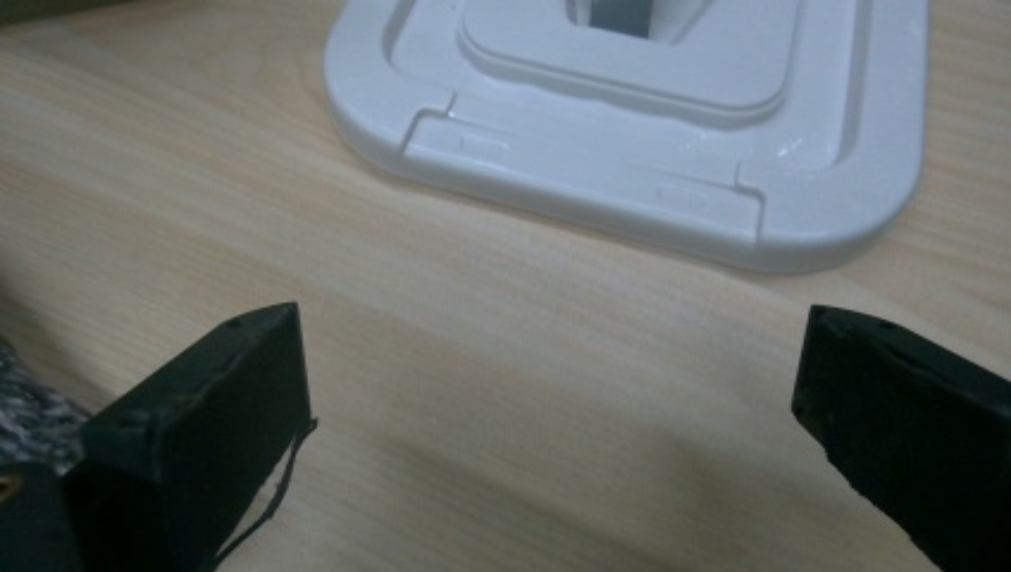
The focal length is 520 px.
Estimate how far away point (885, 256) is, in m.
0.135
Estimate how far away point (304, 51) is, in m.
0.167
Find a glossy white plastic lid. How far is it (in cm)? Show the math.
Location: (714, 137)
Edge pixels: (342, 135), (921, 135)
Apparent size = 921 − 342 = 579 px
Physical size ≈ 15.7 cm
Distance from the camera = focal length × physical size / apparent size = 520 × 15.7 / 579 = 14.1 cm
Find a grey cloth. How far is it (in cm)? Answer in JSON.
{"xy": [44, 418], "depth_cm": 9.7}
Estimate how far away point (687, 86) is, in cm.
14.6
